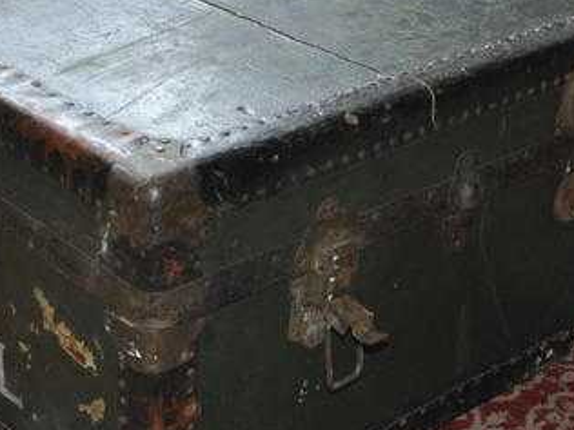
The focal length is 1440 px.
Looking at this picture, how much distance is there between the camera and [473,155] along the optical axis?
1.33m

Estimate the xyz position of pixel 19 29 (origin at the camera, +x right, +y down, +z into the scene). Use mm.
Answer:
(-253, -175, 1368)

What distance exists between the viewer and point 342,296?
1275mm

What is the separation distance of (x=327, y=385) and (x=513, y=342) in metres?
0.27

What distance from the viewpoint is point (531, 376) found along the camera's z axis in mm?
1554

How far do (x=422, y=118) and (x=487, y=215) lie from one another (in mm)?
161

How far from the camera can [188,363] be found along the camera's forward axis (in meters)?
1.19

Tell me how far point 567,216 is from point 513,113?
18 centimetres

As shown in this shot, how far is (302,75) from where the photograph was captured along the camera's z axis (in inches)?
50.3

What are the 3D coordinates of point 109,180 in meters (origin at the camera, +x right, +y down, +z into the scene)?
(-0.14, -0.03, 1.13)

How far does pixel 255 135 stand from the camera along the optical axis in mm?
1173

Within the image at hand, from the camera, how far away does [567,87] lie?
1.39m

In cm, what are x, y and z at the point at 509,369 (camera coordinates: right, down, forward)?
(23, 16, 151)

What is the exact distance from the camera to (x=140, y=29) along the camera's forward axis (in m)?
1.38

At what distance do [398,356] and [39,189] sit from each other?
39 cm

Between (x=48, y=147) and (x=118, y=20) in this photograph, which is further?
(x=118, y=20)

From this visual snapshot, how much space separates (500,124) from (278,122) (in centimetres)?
26

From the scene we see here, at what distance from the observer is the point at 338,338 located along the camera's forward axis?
131cm

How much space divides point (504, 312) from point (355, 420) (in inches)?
8.1

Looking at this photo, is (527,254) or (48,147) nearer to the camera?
(48,147)
